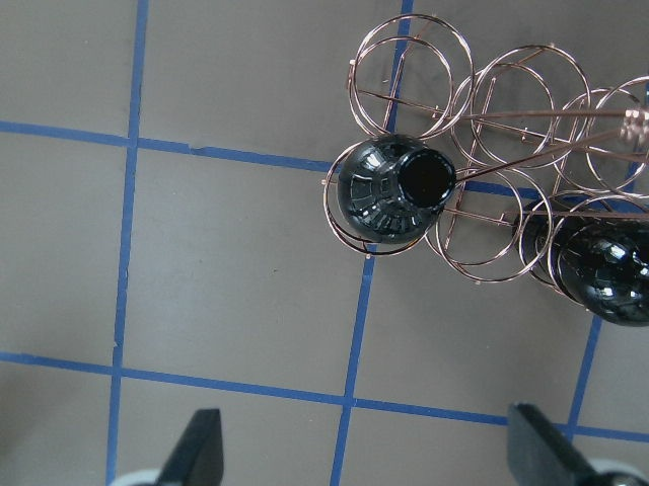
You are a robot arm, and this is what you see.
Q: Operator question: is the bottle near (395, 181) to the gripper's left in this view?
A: no
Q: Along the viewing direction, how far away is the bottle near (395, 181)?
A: about 205 millimetres
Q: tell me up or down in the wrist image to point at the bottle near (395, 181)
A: up
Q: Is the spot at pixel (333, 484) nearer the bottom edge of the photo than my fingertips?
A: yes
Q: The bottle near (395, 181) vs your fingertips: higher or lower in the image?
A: higher
